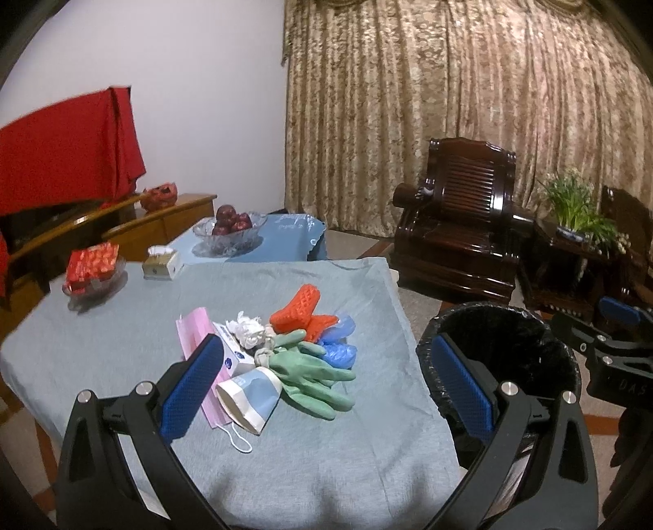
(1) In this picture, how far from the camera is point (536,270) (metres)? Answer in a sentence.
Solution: The camera is separated from point (536,270) by 1.214 metres.
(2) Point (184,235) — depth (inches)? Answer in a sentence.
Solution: Point (184,235) sits 39.0 inches from the camera.
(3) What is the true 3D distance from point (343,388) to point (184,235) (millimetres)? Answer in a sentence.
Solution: The straight-line distance between point (343,388) and point (184,235) is 990 millimetres.
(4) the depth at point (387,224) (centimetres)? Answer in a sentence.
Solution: The camera is separated from point (387,224) by 232.9 centimetres.
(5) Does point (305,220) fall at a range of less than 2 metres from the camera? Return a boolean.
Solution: True
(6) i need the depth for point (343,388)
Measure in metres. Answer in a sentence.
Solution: Seen from the camera, point (343,388) lies at a depth of 0.343 metres.
